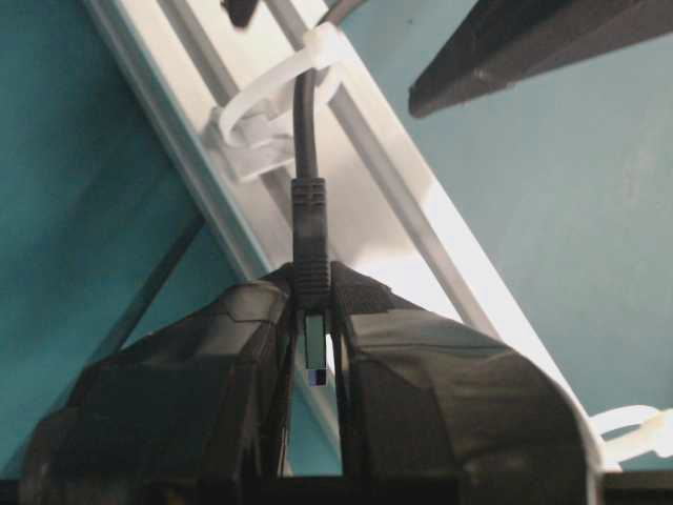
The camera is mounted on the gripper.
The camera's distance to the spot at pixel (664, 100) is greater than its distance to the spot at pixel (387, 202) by 8.0 cm.
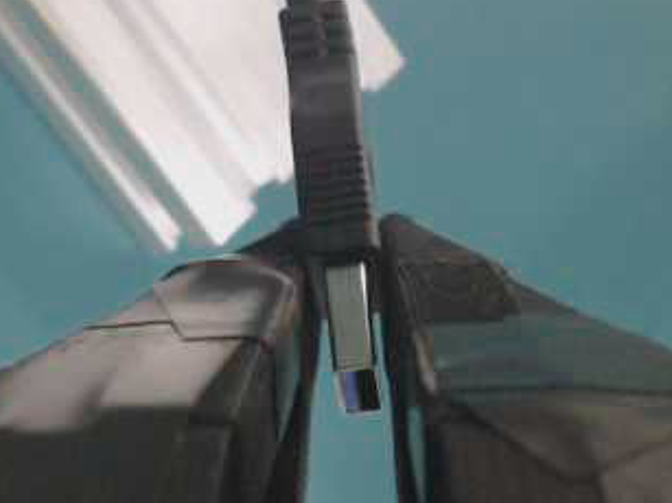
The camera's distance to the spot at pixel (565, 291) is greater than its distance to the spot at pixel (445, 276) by 22.5 cm.
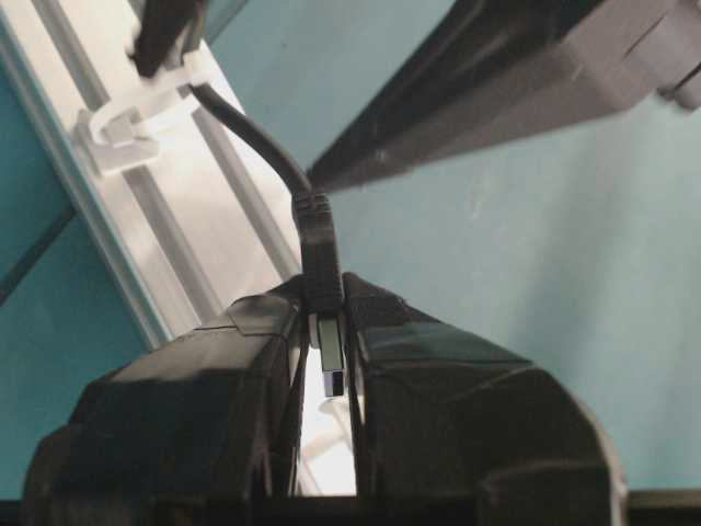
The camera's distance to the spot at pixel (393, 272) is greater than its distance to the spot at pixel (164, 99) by 6.1 cm.
